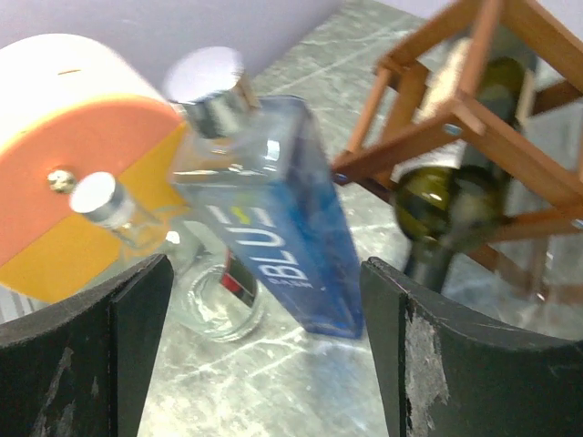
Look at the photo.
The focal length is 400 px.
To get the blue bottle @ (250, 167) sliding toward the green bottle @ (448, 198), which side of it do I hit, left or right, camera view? left
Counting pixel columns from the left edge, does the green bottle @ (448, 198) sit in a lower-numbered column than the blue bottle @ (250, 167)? no
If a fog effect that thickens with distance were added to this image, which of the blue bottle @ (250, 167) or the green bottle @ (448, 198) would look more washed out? the green bottle
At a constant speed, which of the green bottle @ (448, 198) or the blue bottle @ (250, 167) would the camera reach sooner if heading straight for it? the blue bottle
